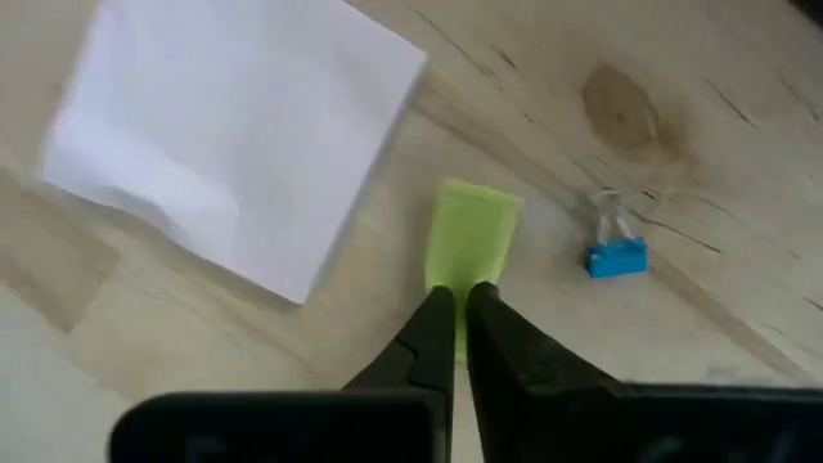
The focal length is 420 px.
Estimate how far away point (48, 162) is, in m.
0.104
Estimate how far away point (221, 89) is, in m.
0.102
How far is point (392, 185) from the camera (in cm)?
10.8
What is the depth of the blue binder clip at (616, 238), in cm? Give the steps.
Actual size ≈ 2.2 cm
Opposite edges: (616, 190), (616, 275)
Size in pixels = 275 - 190 = 85 px
Depth = focal length · actual size / size in pixels = 420 · 2.2 / 85 = 10.9 cm
